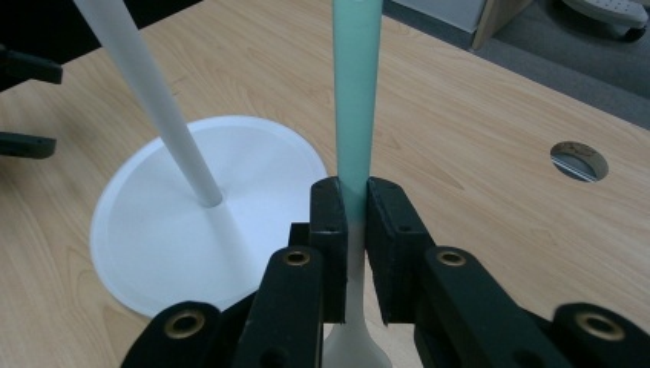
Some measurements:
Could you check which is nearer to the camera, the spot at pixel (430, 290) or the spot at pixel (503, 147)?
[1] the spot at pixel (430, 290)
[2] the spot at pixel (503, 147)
1
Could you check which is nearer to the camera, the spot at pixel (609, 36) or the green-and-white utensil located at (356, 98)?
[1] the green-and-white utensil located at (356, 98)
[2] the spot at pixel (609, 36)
1
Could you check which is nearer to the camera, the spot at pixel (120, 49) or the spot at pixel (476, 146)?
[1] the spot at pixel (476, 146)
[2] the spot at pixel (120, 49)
2
